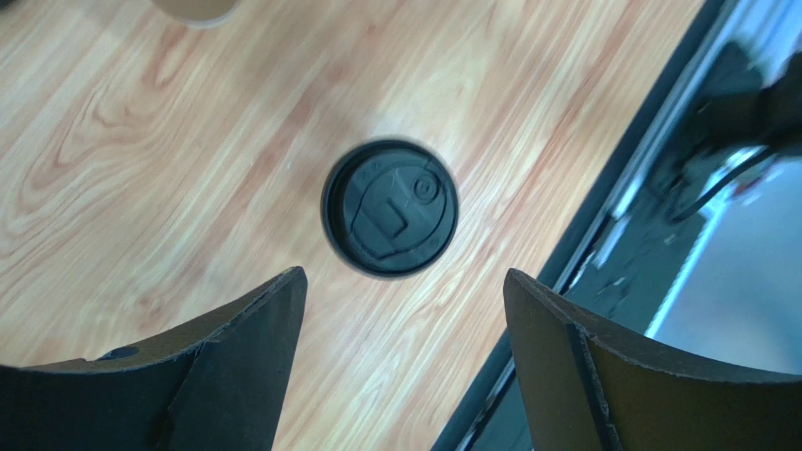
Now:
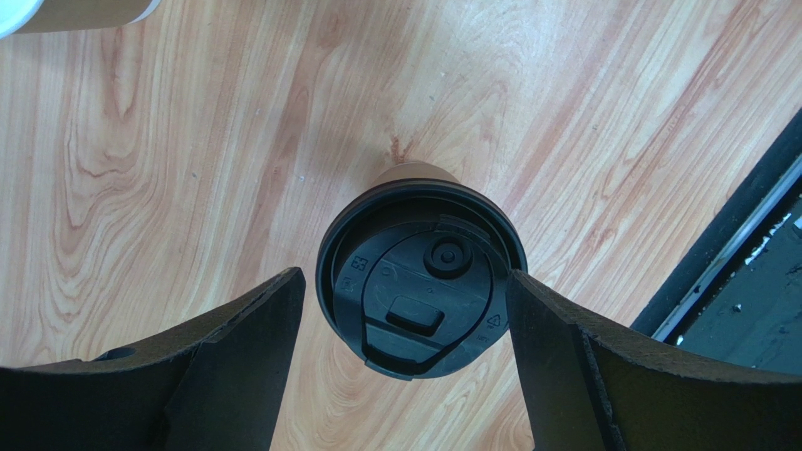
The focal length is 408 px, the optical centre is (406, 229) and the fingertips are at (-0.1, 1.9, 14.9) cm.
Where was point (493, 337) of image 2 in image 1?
[428, 256]
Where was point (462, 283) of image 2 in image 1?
[426, 209]
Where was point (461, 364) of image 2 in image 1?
[404, 265]
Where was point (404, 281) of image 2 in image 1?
[395, 191]
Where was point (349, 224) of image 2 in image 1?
[352, 159]
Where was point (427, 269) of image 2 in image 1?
[410, 190]
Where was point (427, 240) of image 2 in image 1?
[415, 169]
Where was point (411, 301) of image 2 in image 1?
[391, 208]
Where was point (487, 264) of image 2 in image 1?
[444, 200]
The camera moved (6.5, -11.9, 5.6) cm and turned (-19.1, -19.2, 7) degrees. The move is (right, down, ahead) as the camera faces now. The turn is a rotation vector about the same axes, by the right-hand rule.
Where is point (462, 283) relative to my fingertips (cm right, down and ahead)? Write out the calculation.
Same point in image 1: (426, 209)
Lens distortion: small
Without the rotation = (426, 209) rotated by (19.1, 19.2, -7) degrees = (567, 44)
Shift in y = 44 − 283 = -239 px
Pixels from centre = 44 − 229 = -185 px
Depth = (focal length × move down − pixels from centre × move ahead) ÷ shift = (408 × (-11.9) − (-185) × 5.6) ÷ (-239) = (-4855.2 − (-1036)) ÷ (-239) = -3819.2 ÷ (-239) = 16.0 cm
Right of the camera = (x − centre x) × depth ÷ focal length = (462 − 406) × 16.0 ÷ 408 = 2.2 cm
Down from the camera = (y − centre y) × depth ÷ focal length = (283 − 229) × 16.0 ÷ 408 = 2.1 cm
Offset = (right, down, depth) − fingertips = (2.2, 2.1, 16.0) − (-0.1, 1.9, 14.9) = (2.3, 0.2, 1.1) cm
Would the fingertips close on that exact spot? maybe
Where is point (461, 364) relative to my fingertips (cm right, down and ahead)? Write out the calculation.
Same point in image 1: (404, 265)
Lens distortion: small
Without the rotation = (404, 265) rotated by (19.1, 19.2, -7) degrees = (545, 115)
Shift in y = 115 − 364 = -249 px
Pixels from centre = 115 − 229 = -114 px
Depth = (focal length × move down − pixels from centre × move ahead) ÷ shift = (408 × (-11.9) − (-114) × 5.6) ÷ (-249) = (-4855.2 − (-638.4)) ÷ (-249) = -4216.8 ÷ (-249) = 16.9 cm
Right of the camera = (x − centre x) × depth ÷ focal length = (461 − 406) × 16.9 ÷ 408 = 2.3 cm
Down from the camera = (y − centre y) × depth ÷ focal length = (364 − 229) × 16.9 ÷ 408 = 5.6 cm
Offset = (right, down, depth) − fingertips = (2.3, 5.6, 16.9) − (-0.1, 1.9, 14.9) = (2.4, 3.7, 2.0) cm
Would the fingertips close on that exact spot? no
